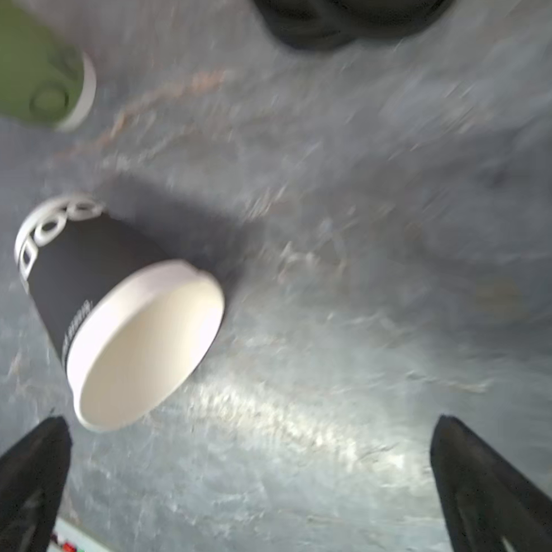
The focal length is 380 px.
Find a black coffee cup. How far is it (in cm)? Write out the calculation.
Location: (129, 309)
Opposite edges: (46, 329), (196, 268)
Size in the image = sqrt((196 - 46)^2 + (329 - 268)^2) = 162 px
Actual size ≈ 7.3 cm
Distance = focal length * actual size / size in the image = 380 * 7.3 / 162 = 17.1 cm
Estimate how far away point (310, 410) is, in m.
0.201
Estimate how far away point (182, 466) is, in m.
0.232
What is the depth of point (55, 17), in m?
0.326
